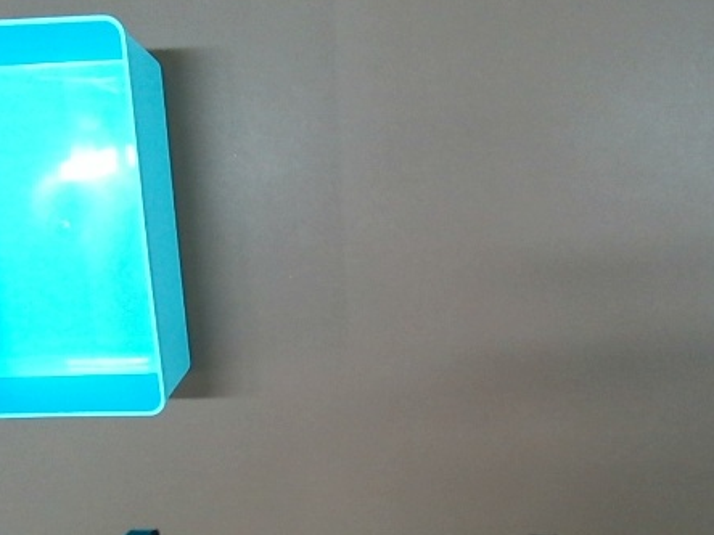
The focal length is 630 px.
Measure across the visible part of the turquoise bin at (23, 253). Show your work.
Real size ≈ 32.7 cm
Edges: (14, 20), (31, 417)
Apparent size = sqrt((31 - 14)^2 + (417 - 20)^2) = 397 px
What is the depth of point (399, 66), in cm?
56.8
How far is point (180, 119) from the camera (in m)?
0.581
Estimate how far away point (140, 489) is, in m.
0.664
